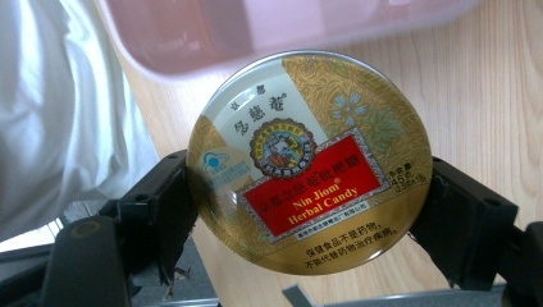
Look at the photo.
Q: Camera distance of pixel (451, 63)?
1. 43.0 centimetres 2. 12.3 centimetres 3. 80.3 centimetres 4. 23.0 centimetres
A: 4. 23.0 centimetres
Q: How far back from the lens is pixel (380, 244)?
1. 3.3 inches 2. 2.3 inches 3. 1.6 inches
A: 1. 3.3 inches
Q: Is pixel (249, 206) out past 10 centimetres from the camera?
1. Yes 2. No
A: 2. No
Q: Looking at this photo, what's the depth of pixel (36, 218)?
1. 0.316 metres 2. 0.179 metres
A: 1. 0.316 metres
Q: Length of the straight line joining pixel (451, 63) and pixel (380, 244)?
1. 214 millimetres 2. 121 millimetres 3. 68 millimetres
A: 1. 214 millimetres
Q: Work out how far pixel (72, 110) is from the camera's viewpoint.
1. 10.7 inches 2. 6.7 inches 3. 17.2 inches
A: 1. 10.7 inches
